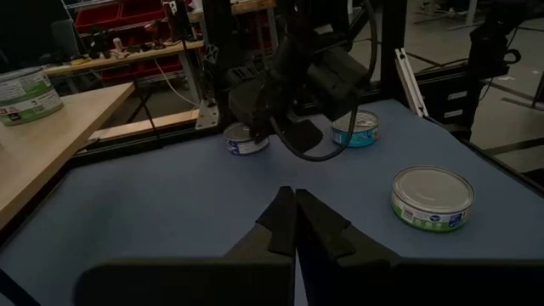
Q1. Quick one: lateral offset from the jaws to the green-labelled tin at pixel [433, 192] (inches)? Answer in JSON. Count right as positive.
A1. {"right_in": 6.8}

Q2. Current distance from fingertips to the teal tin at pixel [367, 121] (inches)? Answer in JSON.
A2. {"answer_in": 16.0}

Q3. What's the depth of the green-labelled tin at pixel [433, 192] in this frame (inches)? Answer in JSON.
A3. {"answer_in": 12.3}

